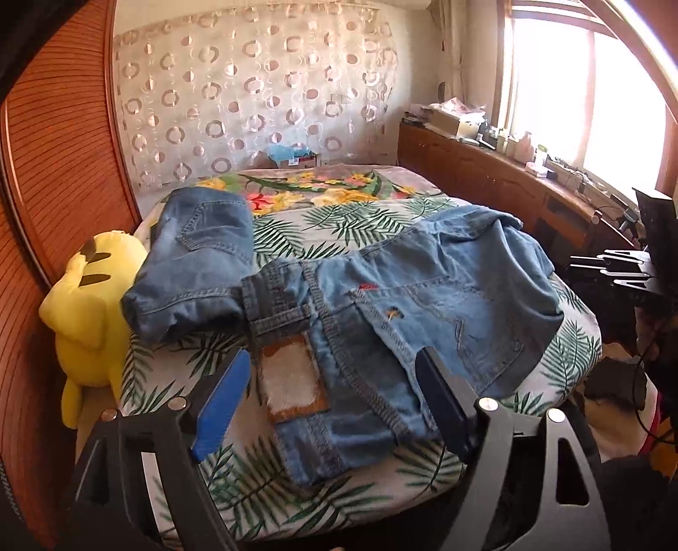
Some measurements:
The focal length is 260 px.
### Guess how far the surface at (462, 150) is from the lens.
143.2 centimetres

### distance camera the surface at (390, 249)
32.5 centimetres

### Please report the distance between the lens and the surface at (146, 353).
22.8 centimetres

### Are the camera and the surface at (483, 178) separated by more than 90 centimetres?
yes

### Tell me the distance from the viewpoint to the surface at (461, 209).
47.5 centimetres

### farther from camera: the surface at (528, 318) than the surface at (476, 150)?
no

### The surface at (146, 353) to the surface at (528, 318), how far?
41.2 centimetres

